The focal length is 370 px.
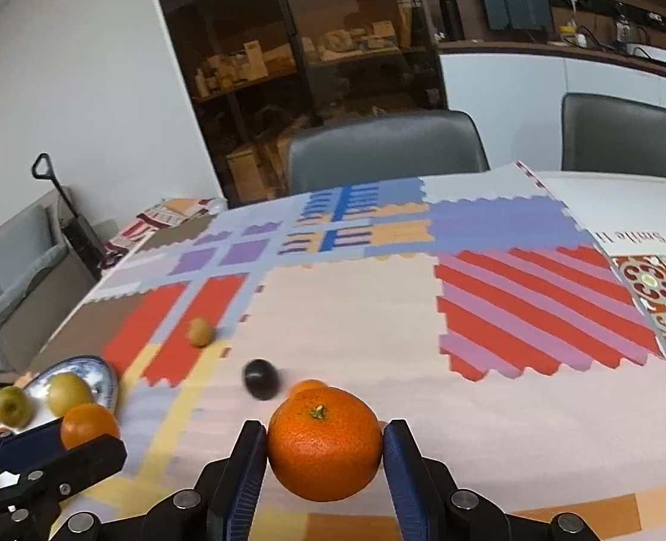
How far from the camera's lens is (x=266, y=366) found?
25.6cm

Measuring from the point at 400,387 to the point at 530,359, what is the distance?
0.10 meters

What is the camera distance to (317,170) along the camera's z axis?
0.67 m

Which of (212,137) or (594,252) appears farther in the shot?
(212,137)

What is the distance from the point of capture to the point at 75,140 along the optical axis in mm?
1562

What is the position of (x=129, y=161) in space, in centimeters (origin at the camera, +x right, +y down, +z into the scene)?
(-101.7, -59.5, 162.0)

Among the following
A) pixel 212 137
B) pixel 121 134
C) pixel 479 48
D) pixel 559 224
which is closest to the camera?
pixel 559 224

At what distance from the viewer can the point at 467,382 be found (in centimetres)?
23.0

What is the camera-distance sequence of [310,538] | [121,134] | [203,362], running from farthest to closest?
[121,134] > [203,362] > [310,538]

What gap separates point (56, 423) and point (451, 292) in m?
0.31

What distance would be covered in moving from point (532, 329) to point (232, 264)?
0.36 meters

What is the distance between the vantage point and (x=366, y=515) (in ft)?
0.55

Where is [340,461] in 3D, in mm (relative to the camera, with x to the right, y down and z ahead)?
(2, 56, 98)

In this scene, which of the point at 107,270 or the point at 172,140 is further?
the point at 172,140

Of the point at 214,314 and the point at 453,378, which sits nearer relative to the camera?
the point at 453,378

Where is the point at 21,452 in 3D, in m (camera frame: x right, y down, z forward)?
(-0.153, 0.080, 0.114)

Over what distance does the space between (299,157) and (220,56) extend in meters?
0.91

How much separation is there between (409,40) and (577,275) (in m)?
1.01

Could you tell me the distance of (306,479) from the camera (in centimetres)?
9.8

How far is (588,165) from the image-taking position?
2.109 ft

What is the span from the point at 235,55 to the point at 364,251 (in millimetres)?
1188

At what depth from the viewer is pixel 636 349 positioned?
209 millimetres

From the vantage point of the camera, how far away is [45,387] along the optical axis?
0.32 m
